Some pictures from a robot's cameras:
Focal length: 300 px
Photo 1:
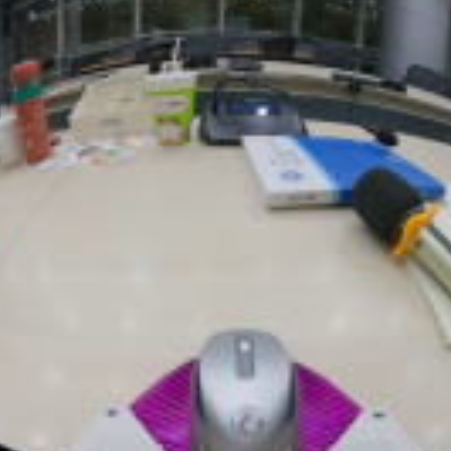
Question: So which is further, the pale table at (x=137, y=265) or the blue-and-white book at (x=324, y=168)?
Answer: the blue-and-white book

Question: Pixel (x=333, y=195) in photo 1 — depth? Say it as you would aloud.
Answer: thirty-five centimetres

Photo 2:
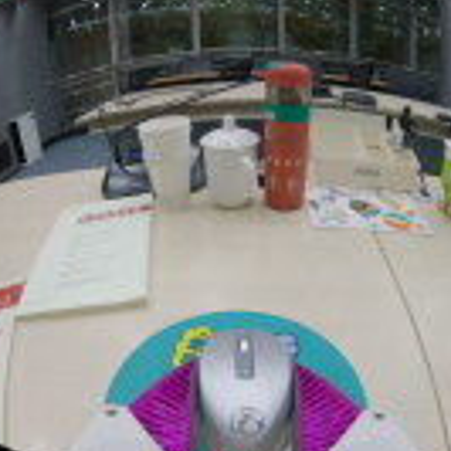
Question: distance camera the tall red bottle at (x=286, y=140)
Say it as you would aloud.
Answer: forty centimetres

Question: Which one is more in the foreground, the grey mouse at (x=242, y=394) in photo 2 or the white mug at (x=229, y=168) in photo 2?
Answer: the grey mouse

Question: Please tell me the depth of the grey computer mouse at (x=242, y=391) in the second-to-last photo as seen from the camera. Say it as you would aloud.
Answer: twelve centimetres

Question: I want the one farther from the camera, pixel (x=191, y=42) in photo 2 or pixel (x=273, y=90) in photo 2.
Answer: pixel (x=191, y=42) in photo 2

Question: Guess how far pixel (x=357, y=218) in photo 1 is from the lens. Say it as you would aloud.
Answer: thirty-five centimetres

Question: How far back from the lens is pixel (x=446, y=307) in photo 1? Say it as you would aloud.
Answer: twenty-two centimetres

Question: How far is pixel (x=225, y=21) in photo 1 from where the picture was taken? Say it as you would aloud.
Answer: four hundred ten centimetres

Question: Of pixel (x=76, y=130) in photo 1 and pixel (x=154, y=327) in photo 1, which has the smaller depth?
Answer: pixel (x=154, y=327) in photo 1

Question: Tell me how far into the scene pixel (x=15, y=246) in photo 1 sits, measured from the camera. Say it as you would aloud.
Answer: thirty-one centimetres

